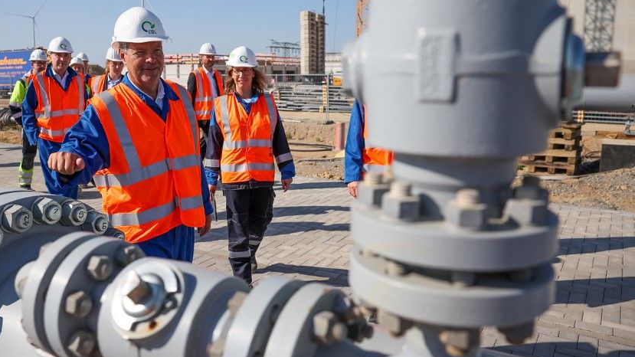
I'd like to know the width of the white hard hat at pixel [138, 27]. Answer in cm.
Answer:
~23.8 centimetres.
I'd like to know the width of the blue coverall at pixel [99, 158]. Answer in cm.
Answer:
~66.7 centimetres.
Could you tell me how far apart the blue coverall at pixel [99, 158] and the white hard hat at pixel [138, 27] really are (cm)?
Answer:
~69.5 centimetres.
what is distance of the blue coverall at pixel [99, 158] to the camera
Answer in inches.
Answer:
~141.7 inches.
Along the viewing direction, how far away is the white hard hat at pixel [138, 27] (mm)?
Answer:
~3794 millimetres.
